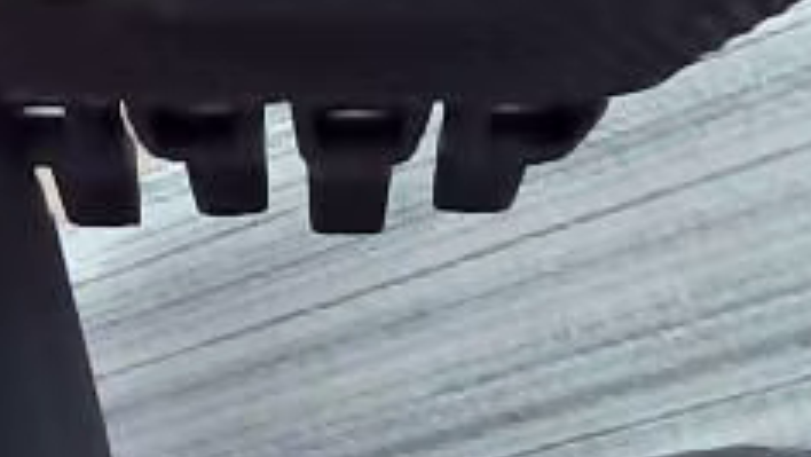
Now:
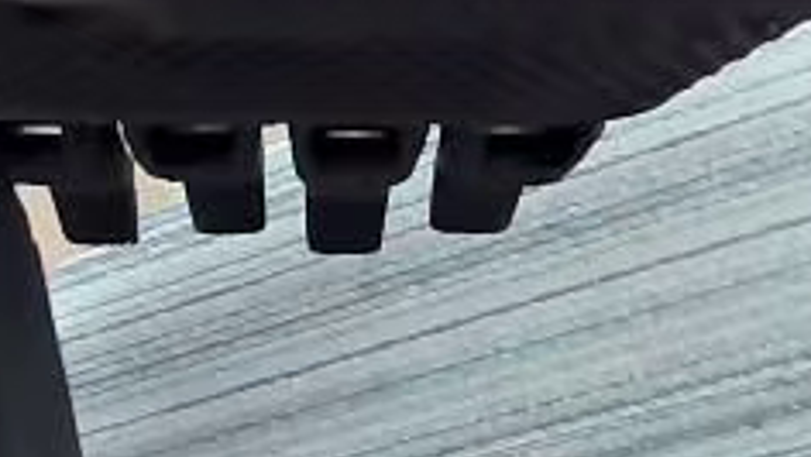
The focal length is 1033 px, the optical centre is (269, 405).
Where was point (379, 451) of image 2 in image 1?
[418, 379]
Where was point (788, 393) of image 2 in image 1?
out of view
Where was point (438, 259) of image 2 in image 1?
hidden
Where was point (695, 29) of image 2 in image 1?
on the gripper
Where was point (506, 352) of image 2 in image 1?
[547, 275]
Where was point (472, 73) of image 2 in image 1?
on the gripper
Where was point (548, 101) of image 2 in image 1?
on the gripper
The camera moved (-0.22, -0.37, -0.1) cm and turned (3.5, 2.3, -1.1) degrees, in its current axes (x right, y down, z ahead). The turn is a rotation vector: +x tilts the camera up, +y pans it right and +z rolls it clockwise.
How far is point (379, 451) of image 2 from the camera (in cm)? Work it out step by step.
Same point in image 1: (418, 379)
Lens distortion: small
Without the rotation = (418, 379) rotated by (-3.5, -2.3, 1.1) degrees = (376, 445)
Disparity in y = 445 - 451 = -6 px, too small to triangulate
Depth by eye ≈ 60.5 cm
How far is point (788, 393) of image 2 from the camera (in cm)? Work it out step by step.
Same point in image 1: out of view, so can't triangulate
Depth by eye ≈ 54.8 cm
